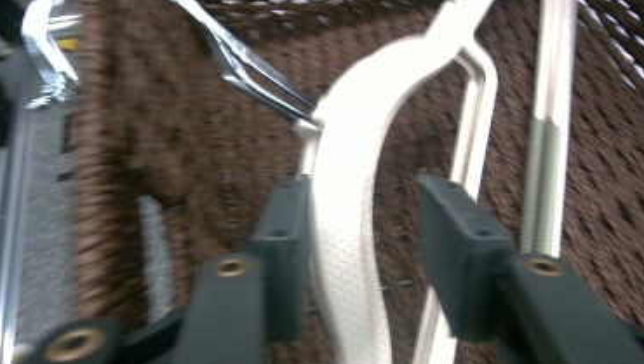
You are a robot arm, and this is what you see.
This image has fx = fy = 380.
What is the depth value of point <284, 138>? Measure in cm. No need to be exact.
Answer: About 23 centimeters
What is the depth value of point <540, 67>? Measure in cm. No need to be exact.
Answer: About 23 centimeters
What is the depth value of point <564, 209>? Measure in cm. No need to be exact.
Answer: About 20 centimeters
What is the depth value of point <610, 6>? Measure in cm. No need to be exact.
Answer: About 25 centimeters
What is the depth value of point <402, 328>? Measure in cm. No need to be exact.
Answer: About 18 centimeters
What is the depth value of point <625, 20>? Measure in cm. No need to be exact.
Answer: About 24 centimeters
